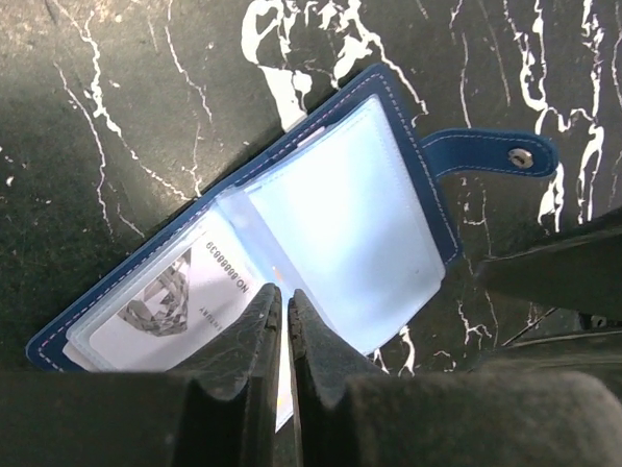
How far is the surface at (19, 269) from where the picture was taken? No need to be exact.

0.13 m from the camera.

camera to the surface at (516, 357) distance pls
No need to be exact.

0.13 m, roughly.

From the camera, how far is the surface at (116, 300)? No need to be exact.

Somewhere near 0.14 m.

